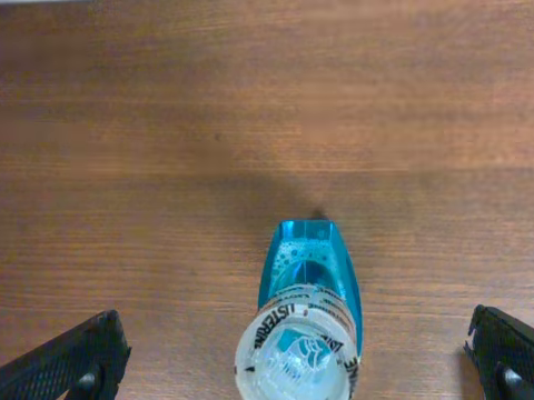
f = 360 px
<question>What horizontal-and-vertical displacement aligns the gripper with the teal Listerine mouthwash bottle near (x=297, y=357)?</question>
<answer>Left 0 mm, down 3 mm.</answer>
